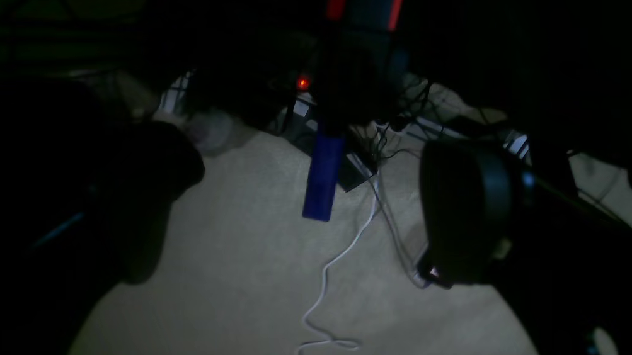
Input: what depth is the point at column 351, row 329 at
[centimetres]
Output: The camera is separated from the point at column 351, row 329 by 114.9 cm.
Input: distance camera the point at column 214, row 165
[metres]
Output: The point at column 214, row 165 appears at a camera distance of 0.999 m.
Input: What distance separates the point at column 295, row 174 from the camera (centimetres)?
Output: The point at column 295, row 174 is at a depth of 97.9 cm.
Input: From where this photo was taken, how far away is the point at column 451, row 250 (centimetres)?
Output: The z-distance from the camera to the point at column 451, row 250 is 8.1 cm.
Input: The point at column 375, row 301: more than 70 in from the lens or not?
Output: no
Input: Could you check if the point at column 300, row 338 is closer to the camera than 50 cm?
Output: no
